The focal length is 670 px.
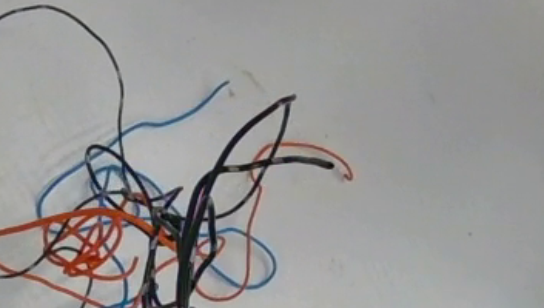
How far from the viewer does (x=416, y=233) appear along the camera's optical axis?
42.5cm

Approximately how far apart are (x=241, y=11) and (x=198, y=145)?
83 mm

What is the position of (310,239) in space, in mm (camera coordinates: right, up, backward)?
(21, -51, -387)

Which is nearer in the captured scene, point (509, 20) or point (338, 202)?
point (338, 202)

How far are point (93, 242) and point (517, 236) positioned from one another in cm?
29.2

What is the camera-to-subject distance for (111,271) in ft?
1.073

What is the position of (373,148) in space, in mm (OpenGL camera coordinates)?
(61, 1, -418)

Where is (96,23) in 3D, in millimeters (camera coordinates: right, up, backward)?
(-93, 67, -347)

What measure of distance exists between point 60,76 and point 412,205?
0.746 ft

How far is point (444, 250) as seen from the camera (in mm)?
433

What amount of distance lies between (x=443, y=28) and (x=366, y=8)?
6.0cm

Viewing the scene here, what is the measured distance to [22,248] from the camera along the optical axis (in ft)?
1.011

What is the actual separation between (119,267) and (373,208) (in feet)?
0.536

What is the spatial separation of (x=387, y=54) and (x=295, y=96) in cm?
7.4

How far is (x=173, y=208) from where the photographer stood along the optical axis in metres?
0.350

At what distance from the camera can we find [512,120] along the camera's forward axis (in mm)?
478

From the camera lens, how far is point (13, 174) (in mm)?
313

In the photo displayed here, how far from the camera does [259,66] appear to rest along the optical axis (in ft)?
1.278

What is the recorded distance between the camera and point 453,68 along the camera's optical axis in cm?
45.9
